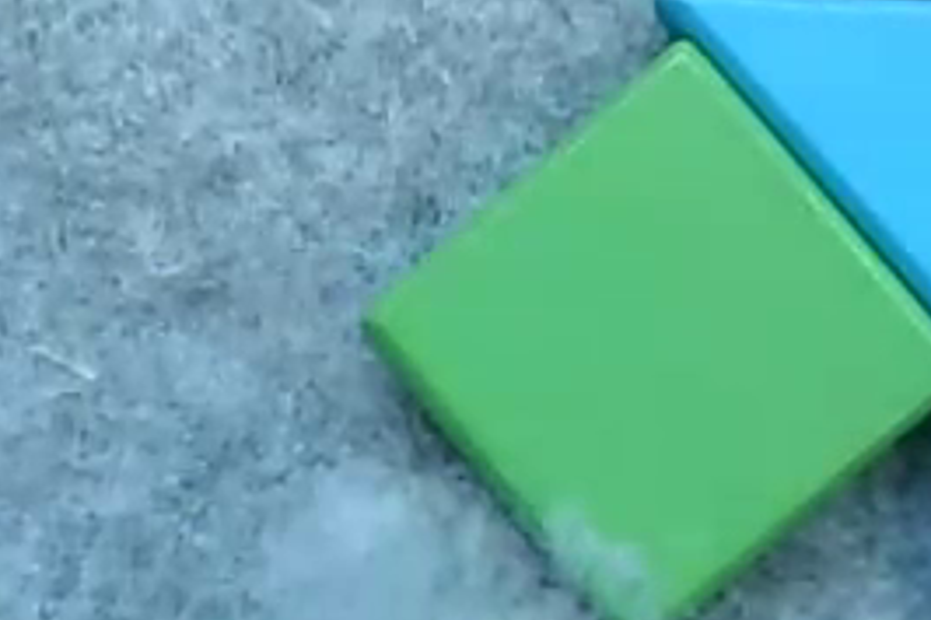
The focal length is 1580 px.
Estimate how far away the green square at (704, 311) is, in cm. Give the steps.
Real size ≈ 3.3 cm
Opposite edges: (500, 489), (828, 205)
Apparent size = √((828 − 500)² + (489 − 205)²) = 434 px
Distance = focal length × real size / apparent size = 1580 × 3.3 / 434 = 12.0 cm
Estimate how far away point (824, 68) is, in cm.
12.2
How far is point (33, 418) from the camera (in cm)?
13.4
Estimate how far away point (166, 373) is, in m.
0.134
